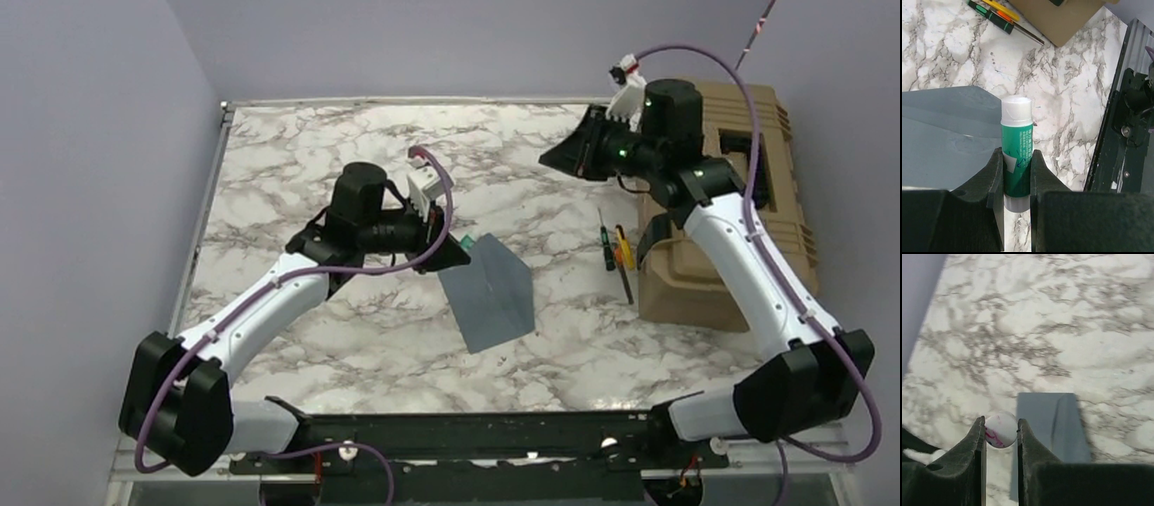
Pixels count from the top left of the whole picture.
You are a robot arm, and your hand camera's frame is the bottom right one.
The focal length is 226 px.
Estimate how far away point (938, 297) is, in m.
0.71
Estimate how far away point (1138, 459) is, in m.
0.34
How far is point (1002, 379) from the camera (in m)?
0.52
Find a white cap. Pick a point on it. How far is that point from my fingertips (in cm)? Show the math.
Where the fingertips would meet: pixel (1006, 423), depth: about 14.9 cm
White cap: pixel (1000, 430), depth: about 12.7 cm
Forward = object depth - fingertip depth = 12.7 - 14.9 = -2.2 cm
Right of the fingertips: about -0.2 cm
Down from the fingertips: about 0.1 cm
Straight-line distance = sqrt(forward^2 + right^2 + down^2) = sqrt((-2.2)^2 + (-0.2)^2 + 0.1^2) = 2.2 cm
